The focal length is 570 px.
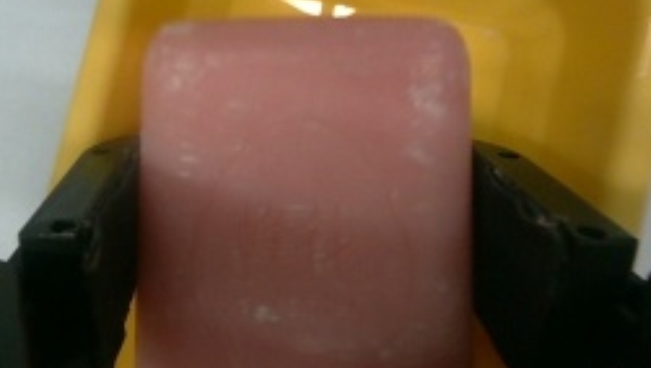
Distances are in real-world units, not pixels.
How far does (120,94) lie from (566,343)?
0.075 m

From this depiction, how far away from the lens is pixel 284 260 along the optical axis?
7.4 cm

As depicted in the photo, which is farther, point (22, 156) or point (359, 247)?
point (22, 156)

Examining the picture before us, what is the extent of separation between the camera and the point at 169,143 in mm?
74

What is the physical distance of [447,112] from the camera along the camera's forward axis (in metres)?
0.076

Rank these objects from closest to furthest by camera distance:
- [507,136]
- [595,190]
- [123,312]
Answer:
[123,312]
[595,190]
[507,136]

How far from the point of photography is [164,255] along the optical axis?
0.075 meters

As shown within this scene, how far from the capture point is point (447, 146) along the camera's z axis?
7.6 cm

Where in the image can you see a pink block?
[307,242]

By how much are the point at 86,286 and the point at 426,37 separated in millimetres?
53

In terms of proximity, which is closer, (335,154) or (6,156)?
(335,154)

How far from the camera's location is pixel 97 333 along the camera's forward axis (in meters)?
0.064

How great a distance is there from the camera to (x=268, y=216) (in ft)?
0.241

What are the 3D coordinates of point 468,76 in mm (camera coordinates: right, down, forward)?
(19, -14, 78)

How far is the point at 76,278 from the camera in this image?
0.203 ft

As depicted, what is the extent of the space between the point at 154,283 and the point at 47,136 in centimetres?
6.9

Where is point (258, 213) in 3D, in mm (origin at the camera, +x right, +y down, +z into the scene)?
(-9, 4, 74)

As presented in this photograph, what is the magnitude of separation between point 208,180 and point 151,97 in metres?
0.014
